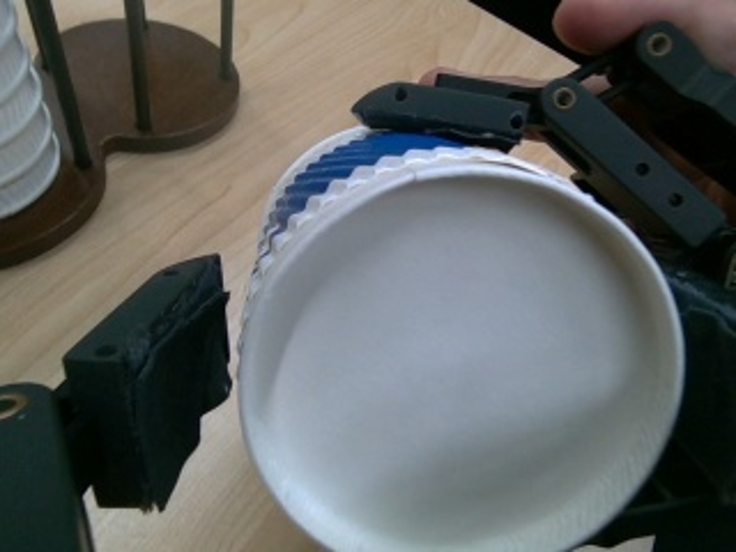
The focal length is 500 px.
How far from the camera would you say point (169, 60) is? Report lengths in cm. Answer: 29.1
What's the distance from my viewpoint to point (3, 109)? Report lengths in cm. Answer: 18.3
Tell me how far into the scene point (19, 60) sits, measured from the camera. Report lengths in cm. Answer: 18.5
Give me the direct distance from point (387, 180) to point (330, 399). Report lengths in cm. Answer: 3.4
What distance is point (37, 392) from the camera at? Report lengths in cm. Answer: 6.5
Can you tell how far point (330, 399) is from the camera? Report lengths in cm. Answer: 7.7
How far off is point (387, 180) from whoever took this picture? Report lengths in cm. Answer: 6.7
